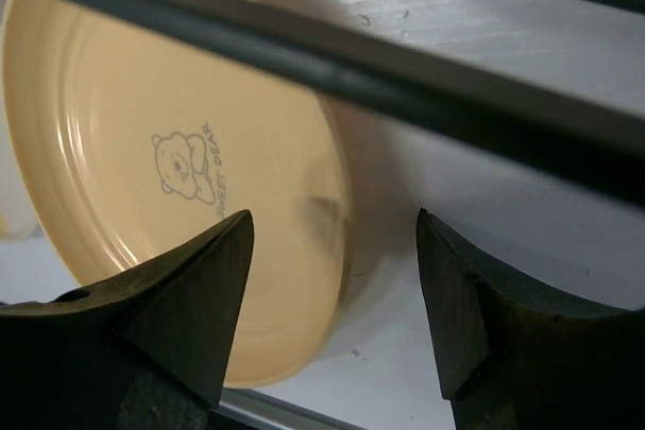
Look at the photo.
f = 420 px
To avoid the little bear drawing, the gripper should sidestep right.
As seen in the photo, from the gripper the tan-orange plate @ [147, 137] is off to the left.
